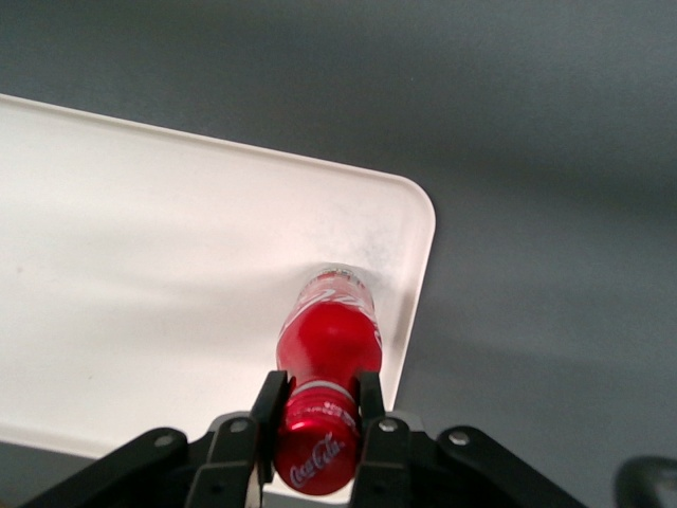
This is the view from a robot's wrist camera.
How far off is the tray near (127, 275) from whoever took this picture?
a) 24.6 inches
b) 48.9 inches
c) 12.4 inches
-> c) 12.4 inches
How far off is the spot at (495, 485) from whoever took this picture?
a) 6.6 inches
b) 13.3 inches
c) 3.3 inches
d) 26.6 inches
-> c) 3.3 inches
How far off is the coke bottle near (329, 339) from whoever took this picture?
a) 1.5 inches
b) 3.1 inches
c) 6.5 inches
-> c) 6.5 inches
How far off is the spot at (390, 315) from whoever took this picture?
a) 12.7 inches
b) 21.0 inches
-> a) 12.7 inches
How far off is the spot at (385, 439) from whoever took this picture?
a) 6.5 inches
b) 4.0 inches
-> b) 4.0 inches
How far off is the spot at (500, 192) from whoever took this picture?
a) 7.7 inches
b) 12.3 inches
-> b) 12.3 inches
